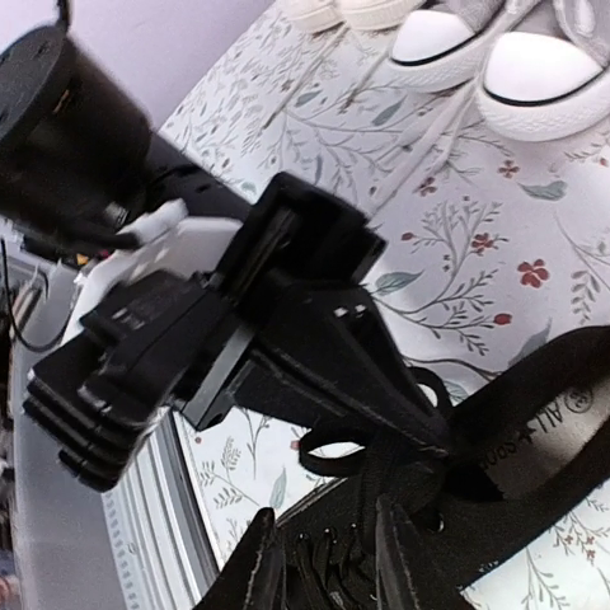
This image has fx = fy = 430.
Q: Up or down, in the image from the gripper's camera, to point the fingers at the white toe cap at <531, 66>?
A: up
Q: Up or down, in the image from the gripper's camera, to point the fingers at the shoe at <559, 73>?
A: up
Q: left or right to line up w/ the white toe cap at <531, 66>?
A: right
